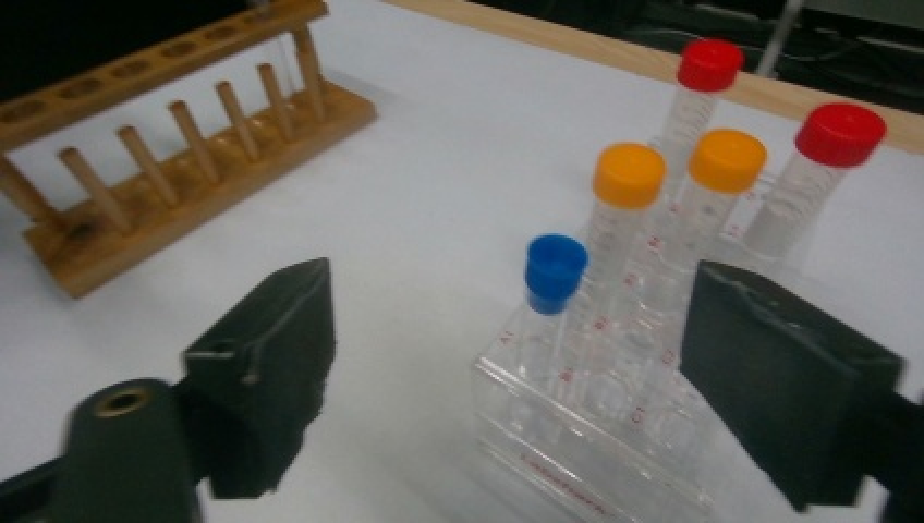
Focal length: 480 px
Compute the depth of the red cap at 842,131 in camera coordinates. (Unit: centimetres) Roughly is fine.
roughly 14 centimetres
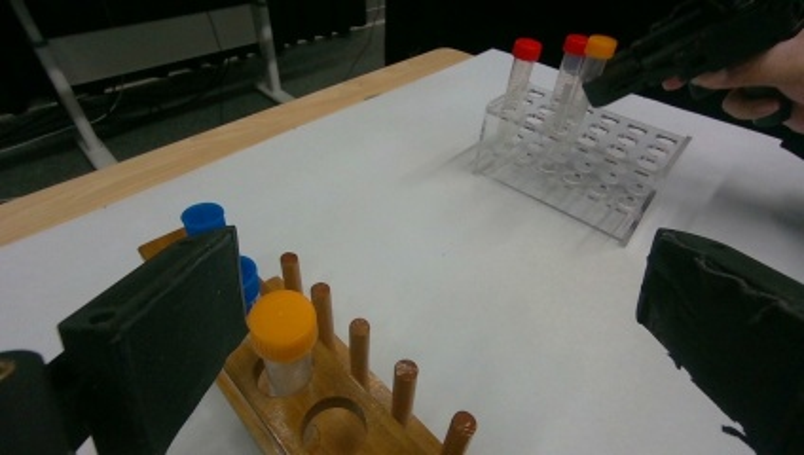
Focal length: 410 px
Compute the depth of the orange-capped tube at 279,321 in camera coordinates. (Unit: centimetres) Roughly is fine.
roughly 13 centimetres
